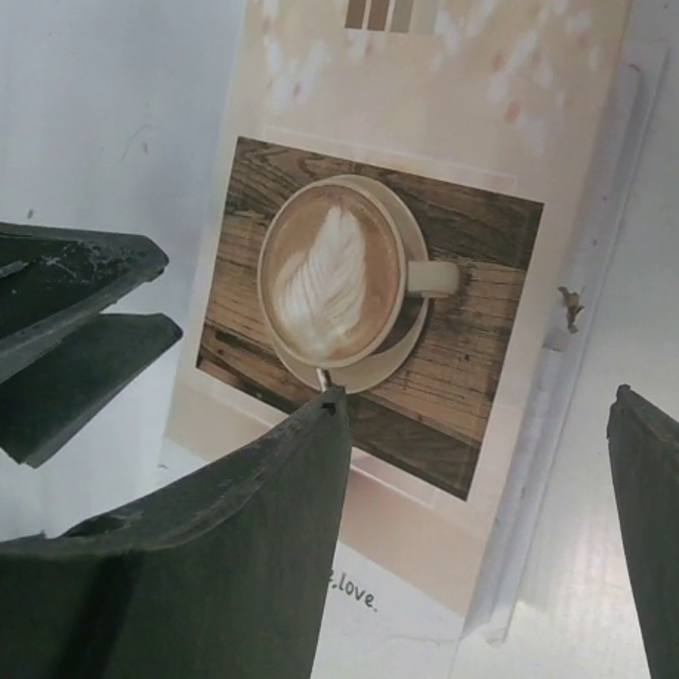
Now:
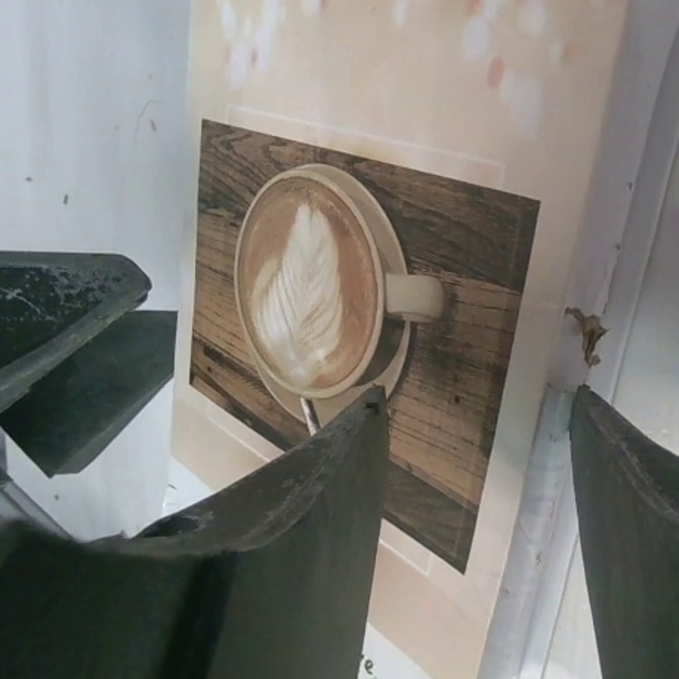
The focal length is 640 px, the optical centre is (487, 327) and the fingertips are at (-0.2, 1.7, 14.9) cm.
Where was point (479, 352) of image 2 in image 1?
[488, 318]
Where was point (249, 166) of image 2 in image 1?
[283, 176]
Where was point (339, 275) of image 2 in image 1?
[365, 264]
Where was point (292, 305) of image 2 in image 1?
[315, 290]
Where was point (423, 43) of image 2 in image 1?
[454, 88]
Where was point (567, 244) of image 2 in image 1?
[563, 236]
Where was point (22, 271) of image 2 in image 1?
[61, 243]
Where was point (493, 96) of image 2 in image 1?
[509, 128]
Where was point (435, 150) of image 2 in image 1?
[459, 165]
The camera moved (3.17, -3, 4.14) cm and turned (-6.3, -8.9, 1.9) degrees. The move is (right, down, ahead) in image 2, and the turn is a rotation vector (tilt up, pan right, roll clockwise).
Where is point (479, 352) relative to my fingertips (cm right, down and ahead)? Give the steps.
Same point in image 1: (488, 318)
Lens distortion: small
Without the rotation = (488, 318) rotated by (6.3, 8.9, -1.9) degrees = (587, 245)
Disparity in x = 587 - 479 = 108 px
Pixels from centre = 587 - 487 = 100 px
Depth = (focal length * move right - pixels from centre * move ahead) / disparity = (640 * 3.17 - 100 * 4.14) / 108 = (2028.8 - 414) / 108 = 1614.8 / 108 = 15.0 cm
Right of the camera = (x - centre x) * depth / focal length = (479 - 487) * 15.0 / 640 = -0.2 cm
Down from the camera = (y - centre y) * depth / focal length = (352 - 327) * 15.0 / 640 = 0.6 cm
From the fingertips = (right, down, depth) - fingertips = (-0.2, 0.6, 15.0) - (-0.2, 1.7, 14.9) = (0.0, -1.1, 0.1) cm
Would closing now pinch that exact spot? maybe
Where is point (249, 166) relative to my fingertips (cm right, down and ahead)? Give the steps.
Same point in image 1: (283, 176)
Lens distortion: small
Without the rotation = (283, 176) rotated by (6.3, 8.9, -1.9) degrees = (378, 112)
Disparity in x = 378 - 249 = 129 px
Pixels from centre = 378 - 487 = -109 px
Depth = (focal length * move right - pixels from centre * move ahead) / disparity = (640 * 3.17 - (-109) * 4.14) / 129 = (2028.8 - (-451.26)) / 129 = 2480.06 / 129 = 19.2 cm
Right of the camera = (x - centre x) * depth / focal length = (249 - 487) * 19.2 / 640 = -7.1 cm
Down from the camera = (y - centre y) * depth / focal length = (166 - 327) * 19.2 / 640 = -4.8 cm
From the fingertips = (right, down, depth) - fingertips = (-7.1, -4.8, 19.2) - (-0.2, 1.7, 14.9) = (-6.9, -6.5, 4.3) cm
Would closing now pinch that exact spot? no
